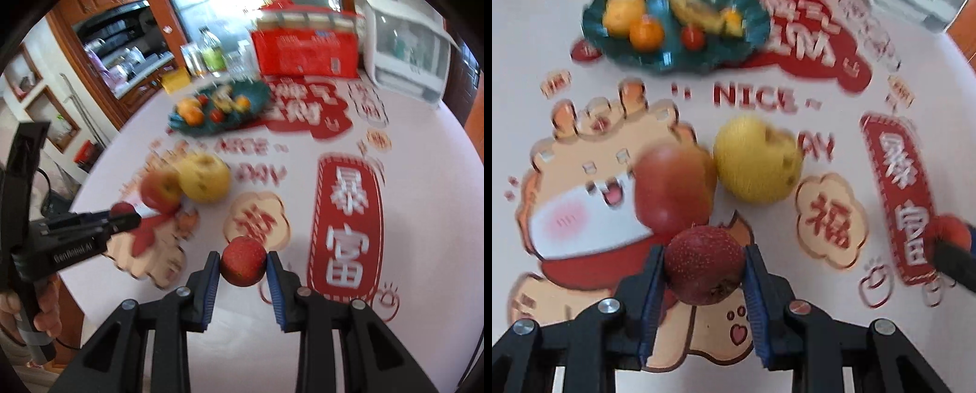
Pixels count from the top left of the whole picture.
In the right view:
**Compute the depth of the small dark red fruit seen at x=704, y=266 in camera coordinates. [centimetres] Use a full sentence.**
In camera coordinates, the small dark red fruit seen at x=704, y=266 has a depth of 10.2 centimetres.

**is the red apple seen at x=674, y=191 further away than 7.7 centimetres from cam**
Yes.

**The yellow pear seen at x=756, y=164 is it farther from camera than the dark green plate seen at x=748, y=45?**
No.

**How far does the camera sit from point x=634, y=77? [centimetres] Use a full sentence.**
From the viewpoint of this photo, point x=634, y=77 is 27.2 centimetres away.

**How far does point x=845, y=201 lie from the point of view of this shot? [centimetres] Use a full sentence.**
Point x=845, y=201 is at a depth of 26.8 centimetres.

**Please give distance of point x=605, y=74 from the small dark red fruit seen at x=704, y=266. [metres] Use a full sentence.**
The 3D distance between point x=605, y=74 and the small dark red fruit seen at x=704, y=266 comes to 0.260 metres.

